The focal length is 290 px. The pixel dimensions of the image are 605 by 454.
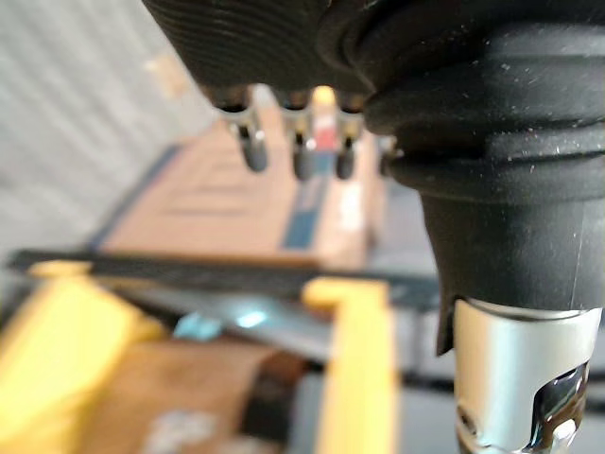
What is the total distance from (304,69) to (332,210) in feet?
1.57

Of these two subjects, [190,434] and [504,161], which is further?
[190,434]

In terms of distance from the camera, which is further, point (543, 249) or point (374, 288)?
point (374, 288)

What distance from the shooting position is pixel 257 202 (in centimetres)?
62.4

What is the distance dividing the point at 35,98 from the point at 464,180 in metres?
0.96

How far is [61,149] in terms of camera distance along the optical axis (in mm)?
727

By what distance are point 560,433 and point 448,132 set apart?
107mm

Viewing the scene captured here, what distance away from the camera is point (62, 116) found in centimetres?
72.6

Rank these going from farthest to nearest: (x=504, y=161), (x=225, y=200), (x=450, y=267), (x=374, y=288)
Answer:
(x=225, y=200) > (x=374, y=288) > (x=450, y=267) > (x=504, y=161)

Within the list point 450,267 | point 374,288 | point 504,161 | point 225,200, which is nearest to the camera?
point 504,161

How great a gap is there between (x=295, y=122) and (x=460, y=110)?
116mm

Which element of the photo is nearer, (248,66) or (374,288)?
(248,66)

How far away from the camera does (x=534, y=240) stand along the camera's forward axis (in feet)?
0.22

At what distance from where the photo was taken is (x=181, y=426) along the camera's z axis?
0.43 metres

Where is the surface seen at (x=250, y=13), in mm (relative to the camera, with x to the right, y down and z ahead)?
(-19, -68, 87)

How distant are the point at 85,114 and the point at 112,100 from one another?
3.91 inches

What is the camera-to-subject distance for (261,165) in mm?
208

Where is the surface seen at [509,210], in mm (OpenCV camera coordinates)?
(46, -6, 66)

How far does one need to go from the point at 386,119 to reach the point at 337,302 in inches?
11.98

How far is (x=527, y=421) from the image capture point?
0.09 meters

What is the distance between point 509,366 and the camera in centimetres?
8.6

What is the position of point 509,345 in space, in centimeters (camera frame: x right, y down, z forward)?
(5.7, 3.1, 8.2)

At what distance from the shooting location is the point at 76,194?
75.9cm
